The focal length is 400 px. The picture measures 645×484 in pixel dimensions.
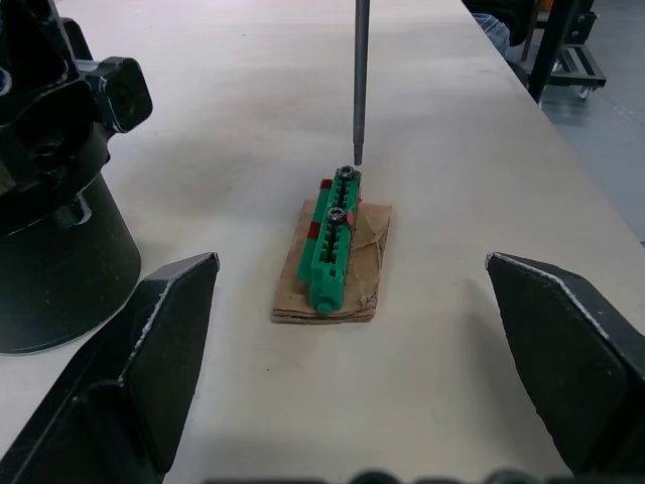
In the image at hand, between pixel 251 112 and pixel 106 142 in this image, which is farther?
pixel 251 112

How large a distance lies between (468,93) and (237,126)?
12.1cm

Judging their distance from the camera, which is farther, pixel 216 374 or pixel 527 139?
pixel 527 139

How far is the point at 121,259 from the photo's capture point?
0.366 feet

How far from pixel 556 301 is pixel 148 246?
115mm

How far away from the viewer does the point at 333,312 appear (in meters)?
0.10

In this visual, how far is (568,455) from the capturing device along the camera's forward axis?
68mm

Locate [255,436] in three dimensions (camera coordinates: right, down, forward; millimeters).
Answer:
(-15, 42, 86)

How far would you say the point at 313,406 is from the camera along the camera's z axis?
9.0 centimetres

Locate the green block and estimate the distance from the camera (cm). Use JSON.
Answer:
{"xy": [333, 243], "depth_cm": 10.9}

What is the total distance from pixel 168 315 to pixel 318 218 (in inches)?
2.24

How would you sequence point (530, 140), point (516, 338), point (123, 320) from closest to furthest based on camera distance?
point (123, 320), point (516, 338), point (530, 140)

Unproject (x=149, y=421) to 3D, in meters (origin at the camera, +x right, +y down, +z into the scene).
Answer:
(-0.027, 0.028, 0.061)

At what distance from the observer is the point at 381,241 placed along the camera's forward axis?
122 millimetres

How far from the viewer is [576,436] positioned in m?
0.07

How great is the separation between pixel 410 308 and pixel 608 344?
5.2cm

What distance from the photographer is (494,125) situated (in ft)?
0.59

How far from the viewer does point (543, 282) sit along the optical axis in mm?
76
